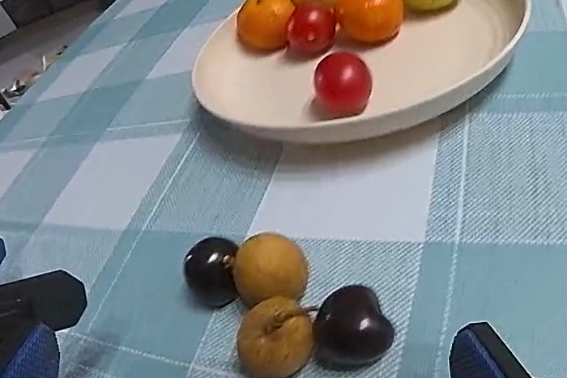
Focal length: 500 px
[INFO] the dark fruit at column 353, row 333 measured width (millimetres): 24
[INFO] front-most of the plate at column 448, row 55, the dark fruit at column 353, row 333: dark fruit
[INFO] the dark fruit at column 353, row 333 → the rough-skinned brown round fruit at column 277, row 340 length (millimetres): 23
